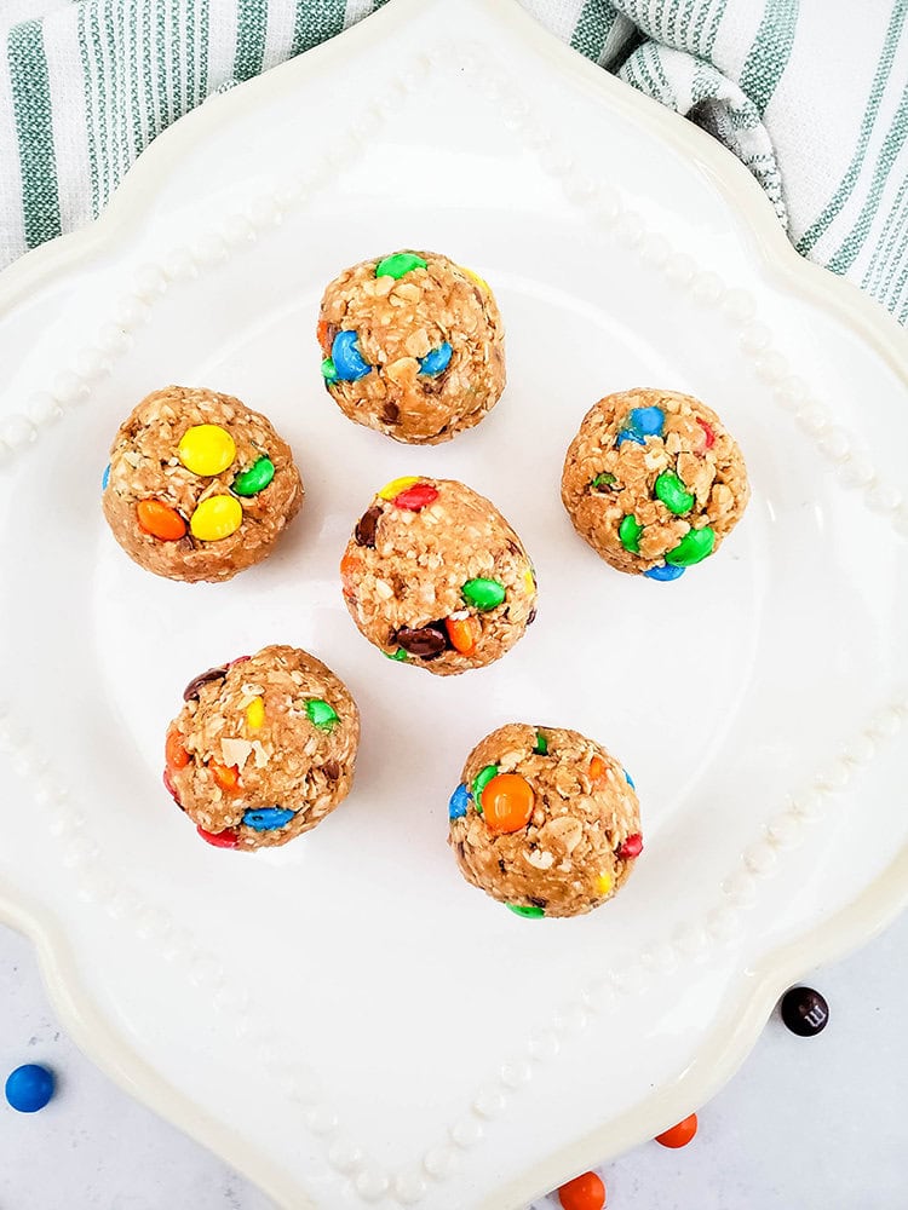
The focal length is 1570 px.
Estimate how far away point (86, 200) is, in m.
0.36
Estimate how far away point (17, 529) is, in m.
0.35
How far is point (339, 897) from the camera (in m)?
0.35
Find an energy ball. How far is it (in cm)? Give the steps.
Position in the image: (263, 748)
Endpoints: (200, 835), (326, 668)
Size in the image = √((326 − 200)² + (835 − 668)²) = 209 px
True size ≈ 4.2 cm
Depth = focal length × true size ÷ size in the image = 1570 × 4.2 ÷ 209 = 31.6 cm
